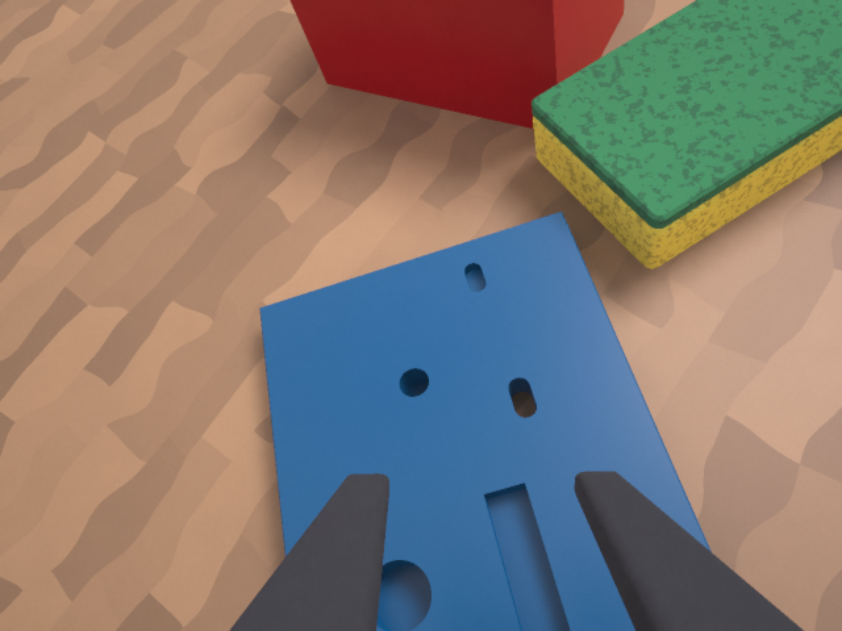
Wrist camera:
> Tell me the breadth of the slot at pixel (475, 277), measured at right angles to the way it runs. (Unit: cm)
0.6 centimeters
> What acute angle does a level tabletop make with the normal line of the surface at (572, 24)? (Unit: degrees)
0°
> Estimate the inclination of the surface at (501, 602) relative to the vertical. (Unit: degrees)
90°
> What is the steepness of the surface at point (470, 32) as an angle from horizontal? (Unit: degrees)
90°
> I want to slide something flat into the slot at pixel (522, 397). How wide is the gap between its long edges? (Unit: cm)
0.6 centimeters
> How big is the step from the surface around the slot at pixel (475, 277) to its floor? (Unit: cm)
0.4 centimeters
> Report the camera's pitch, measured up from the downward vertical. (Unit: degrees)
31°
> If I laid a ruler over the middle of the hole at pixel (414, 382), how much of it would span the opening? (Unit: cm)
0.9 centimeters
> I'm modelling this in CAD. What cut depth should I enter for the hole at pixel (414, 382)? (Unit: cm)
1.0 centimeters
